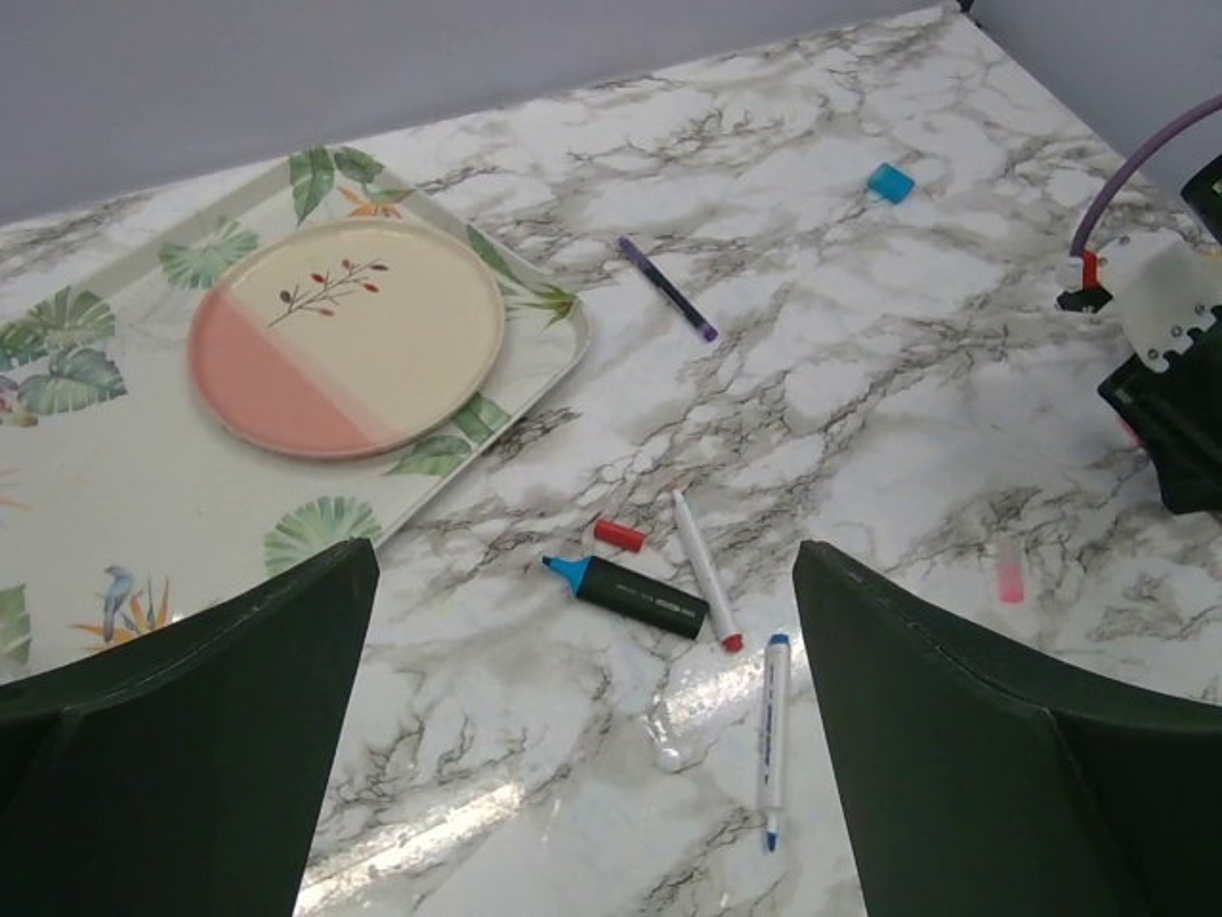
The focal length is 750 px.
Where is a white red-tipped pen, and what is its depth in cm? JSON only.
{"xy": [703, 566], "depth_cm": 44.3}
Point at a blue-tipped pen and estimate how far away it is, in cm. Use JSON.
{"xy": [774, 711], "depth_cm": 40.9}
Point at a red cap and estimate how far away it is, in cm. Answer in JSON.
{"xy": [617, 535], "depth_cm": 45.2}
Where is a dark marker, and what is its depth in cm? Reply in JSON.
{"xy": [640, 597], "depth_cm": 42.7}
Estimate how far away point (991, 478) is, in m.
0.492
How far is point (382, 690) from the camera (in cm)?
41.0
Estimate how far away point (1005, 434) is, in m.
0.509
